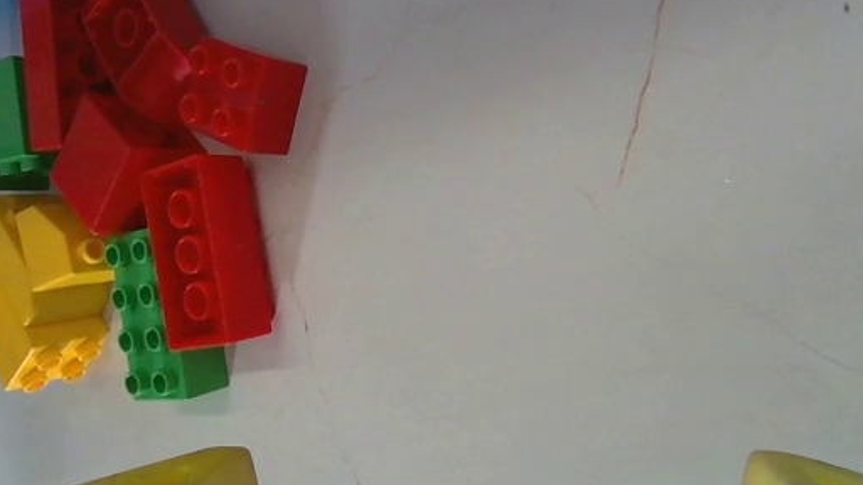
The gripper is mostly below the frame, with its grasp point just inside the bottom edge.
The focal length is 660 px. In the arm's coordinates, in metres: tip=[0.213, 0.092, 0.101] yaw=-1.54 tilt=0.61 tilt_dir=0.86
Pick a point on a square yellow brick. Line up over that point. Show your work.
Square yellow brick: at (64, 253)
Going straight down, the gripper lands at: (655, 351)
Gap right in the picture ≈ -0.209 m
Gap up in the picture ≈ 0.020 m
Picture right, in the arm's axes = (cos(yaw), sin(yaw)) = (cos(-1.54), sin(-1.54)) = (0.031, -1.000)
Picture up, in the arm's axes = (-sin(yaw), cos(yaw)) = (1.000, 0.031)
Move = gap right * picture right + gap up * picture up = -0.209 * (0.031, -1.000) + 0.020 * (1.000, 0.031) = (0.014, 0.210) m
New position = tip + move = (0.213, 0.092) + (0.014, 0.210) = (0.227, 0.302) m
Length of the move = sqrt(0.014^2 + 0.210^2) = 0.210 m
Lined up already (within 0.02 m)? 0.210 >= 0.02, so no
